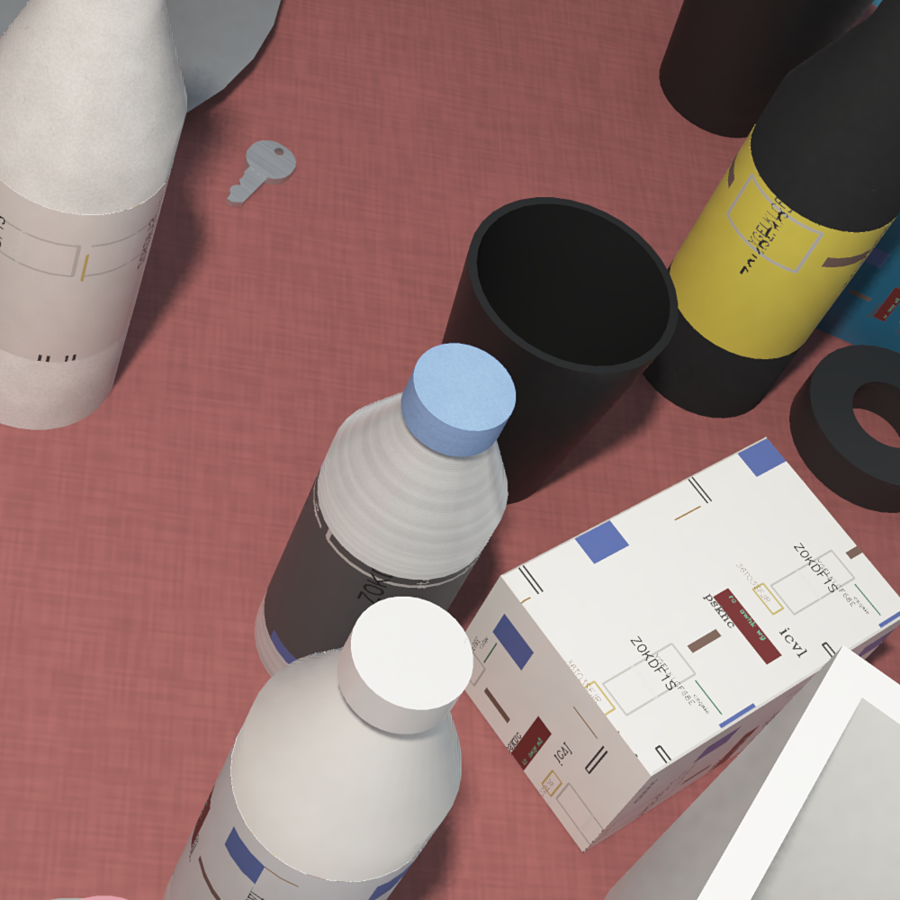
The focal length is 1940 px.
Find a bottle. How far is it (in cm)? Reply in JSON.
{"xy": [393, 506], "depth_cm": 55.5}
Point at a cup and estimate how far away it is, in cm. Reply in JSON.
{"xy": [566, 312], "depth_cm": 69.9}
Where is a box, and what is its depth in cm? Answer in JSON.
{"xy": [670, 637], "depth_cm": 62.2}
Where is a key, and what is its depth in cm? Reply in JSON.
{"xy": [262, 170], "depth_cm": 76.3}
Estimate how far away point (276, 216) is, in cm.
75.6
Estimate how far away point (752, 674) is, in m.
0.624
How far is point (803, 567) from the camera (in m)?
0.655
